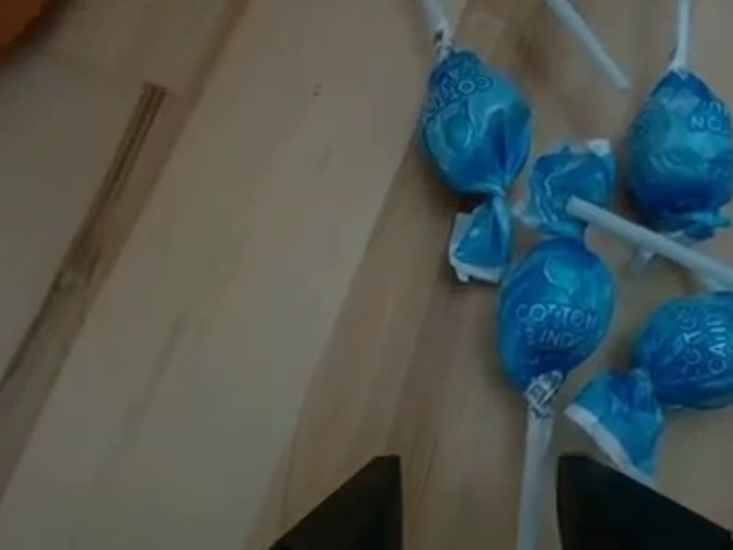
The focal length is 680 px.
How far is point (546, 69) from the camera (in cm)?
13.8
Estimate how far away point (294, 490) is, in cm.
12.1
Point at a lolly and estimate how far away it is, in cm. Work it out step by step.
Location: (477, 113)
Endpoints: (421, 136), (529, 136)
Size in pixels = 529 − 421 = 108 px
True size ≈ 2.0 cm
Depth = focal length × true size / size in pixels = 680 × 2.0 / 108 = 12.6 cm
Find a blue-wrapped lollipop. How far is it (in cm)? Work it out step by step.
Location: (681, 134)
Endpoints: (638, 116), (729, 116)
Size in pixels = 729 − 638 = 91 px
True size ≈ 1.6 cm
Depth = focal length × true size / size in pixels = 680 × 1.6 / 91 = 12.0 cm
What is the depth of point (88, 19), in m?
0.136
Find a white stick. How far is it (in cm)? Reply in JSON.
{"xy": [538, 478], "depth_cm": 12.3}
